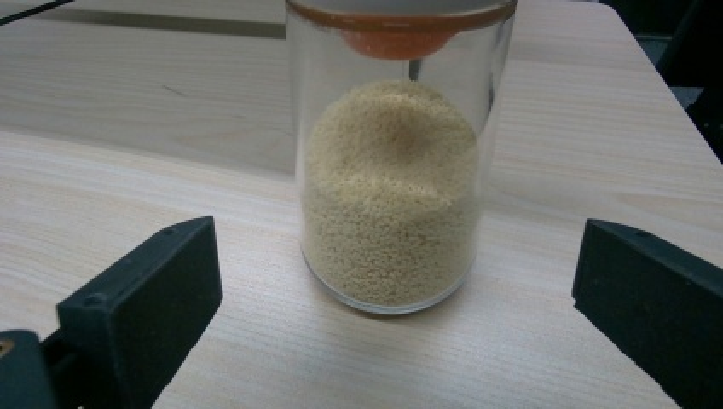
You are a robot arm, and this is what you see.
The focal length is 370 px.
Question: Compute the depth of the point at [33, 162] in camera coordinates.
Answer: roughly 12 cm

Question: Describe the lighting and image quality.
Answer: Dim, soft lighting; slightly grainy

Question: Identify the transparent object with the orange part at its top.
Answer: It is a clear jar partly filled with small, pale yellow grains.

Question: which is deeper the point at [261, 208] or the point at [512, 362]
Answer: the point at [261, 208]

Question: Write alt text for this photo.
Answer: A clear jar of pale yellow grains stands on a light wood-grain table between two dark gripper jaws.

Question: How far back from the lens is the grain jar at [391, 186]?
Answer: roughly 6 cm

